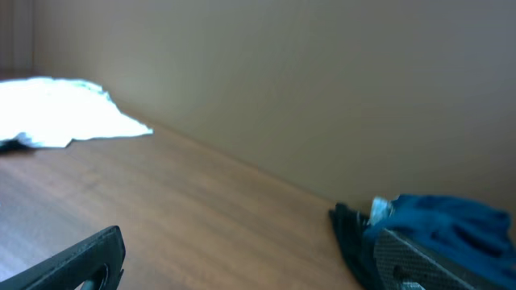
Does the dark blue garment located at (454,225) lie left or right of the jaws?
right
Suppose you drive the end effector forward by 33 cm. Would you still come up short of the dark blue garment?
no
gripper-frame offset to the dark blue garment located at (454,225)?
right 28.4 cm; down 18.9 cm; forward 22.1 cm
